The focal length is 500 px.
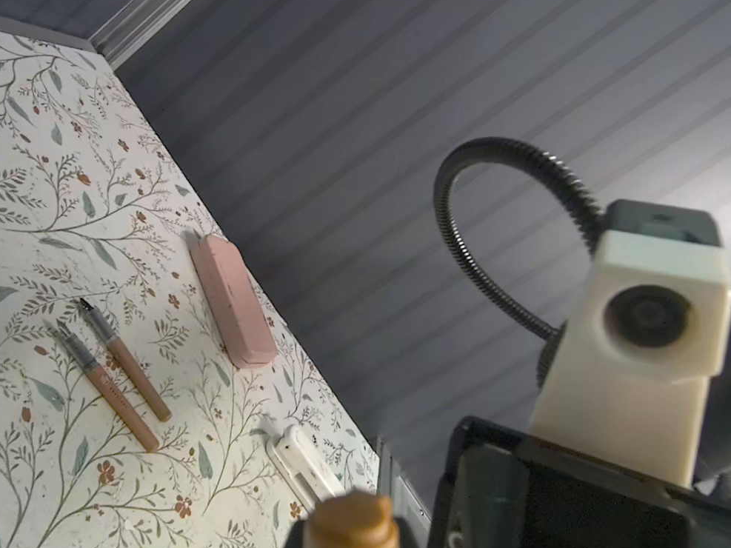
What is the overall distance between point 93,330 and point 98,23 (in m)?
0.491

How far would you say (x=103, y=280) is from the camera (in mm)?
450

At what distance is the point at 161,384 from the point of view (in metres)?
0.451

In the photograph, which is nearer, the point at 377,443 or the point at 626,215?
the point at 626,215

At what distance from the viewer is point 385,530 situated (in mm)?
74

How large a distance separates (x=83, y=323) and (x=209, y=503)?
179 millimetres

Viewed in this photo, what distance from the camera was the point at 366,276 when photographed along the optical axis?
0.790 m

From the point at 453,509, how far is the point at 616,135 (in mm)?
702

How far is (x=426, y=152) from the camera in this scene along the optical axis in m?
0.737

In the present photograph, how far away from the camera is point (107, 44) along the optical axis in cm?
70.9

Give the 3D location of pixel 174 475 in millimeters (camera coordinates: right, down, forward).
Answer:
(-159, 156, 410)

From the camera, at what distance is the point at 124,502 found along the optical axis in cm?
35.5

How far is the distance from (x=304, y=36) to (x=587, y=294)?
676 mm

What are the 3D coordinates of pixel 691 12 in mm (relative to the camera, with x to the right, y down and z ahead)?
(429, -324, 669)

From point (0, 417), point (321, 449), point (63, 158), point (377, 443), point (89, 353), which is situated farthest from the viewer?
point (377, 443)

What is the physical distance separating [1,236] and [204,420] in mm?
229

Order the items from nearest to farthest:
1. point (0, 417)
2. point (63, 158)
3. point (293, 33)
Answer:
1. point (0, 417)
2. point (63, 158)
3. point (293, 33)

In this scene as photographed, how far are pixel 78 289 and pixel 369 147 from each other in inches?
17.71

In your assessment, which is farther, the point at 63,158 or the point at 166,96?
the point at 166,96

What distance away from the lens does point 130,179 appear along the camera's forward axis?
1.892 ft

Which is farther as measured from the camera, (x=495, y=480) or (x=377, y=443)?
(x=377, y=443)

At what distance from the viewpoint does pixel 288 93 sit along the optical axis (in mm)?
729

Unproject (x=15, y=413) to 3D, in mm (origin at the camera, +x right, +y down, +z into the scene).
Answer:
(-228, 85, 316)
